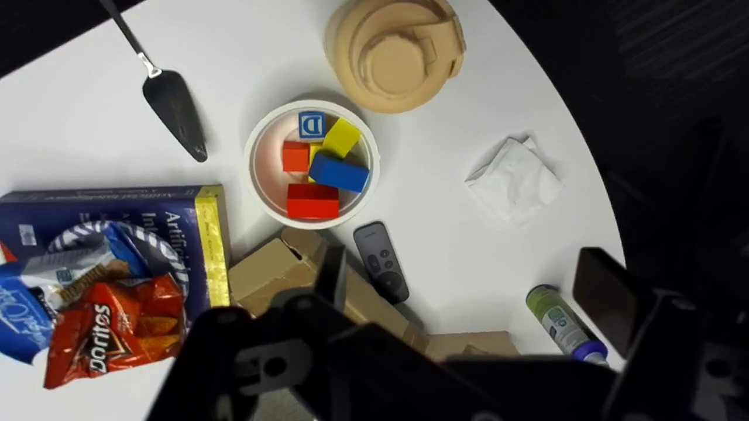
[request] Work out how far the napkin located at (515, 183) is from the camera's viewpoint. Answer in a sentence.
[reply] The napkin located at (515, 183) lies at roughly 57.8 centimeters from the camera.
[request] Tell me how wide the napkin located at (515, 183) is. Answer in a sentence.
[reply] Side to side, the width of the napkin located at (515, 183) is about 11.0 centimeters.
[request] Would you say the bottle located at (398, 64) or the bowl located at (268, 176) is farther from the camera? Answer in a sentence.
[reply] For the bottle located at (398, 64) versus the bowl located at (268, 176), the deeper object is the bowl.
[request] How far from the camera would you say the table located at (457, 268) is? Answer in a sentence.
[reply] The table located at (457, 268) sits 65.8 centimeters from the camera.
